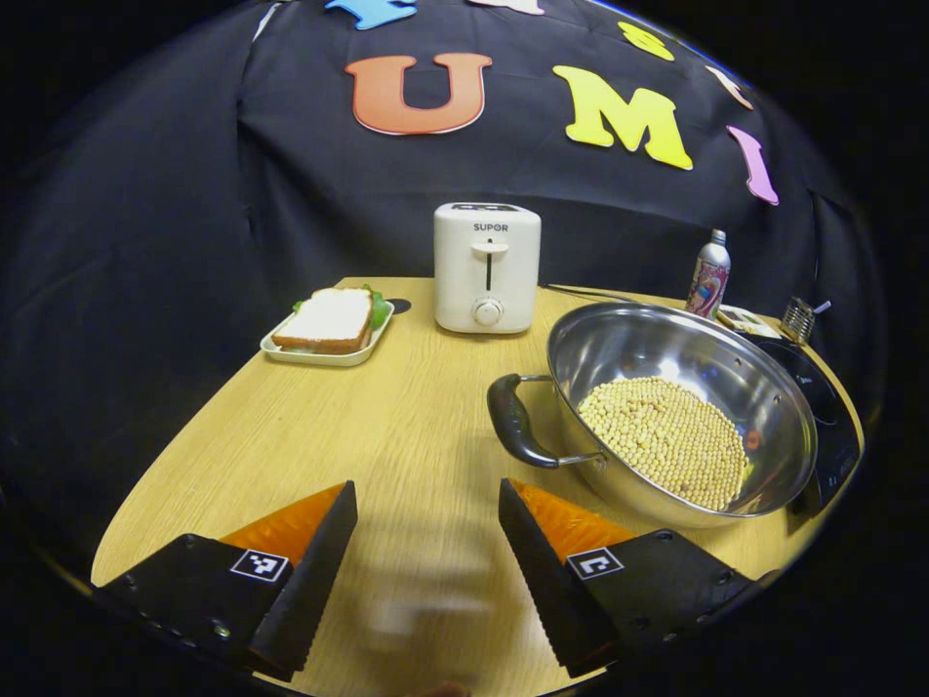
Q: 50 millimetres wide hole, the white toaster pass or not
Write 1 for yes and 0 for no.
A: 0
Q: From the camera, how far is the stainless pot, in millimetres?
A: 267 millimetres.
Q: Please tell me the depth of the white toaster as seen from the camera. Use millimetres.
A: 287 millimetres.
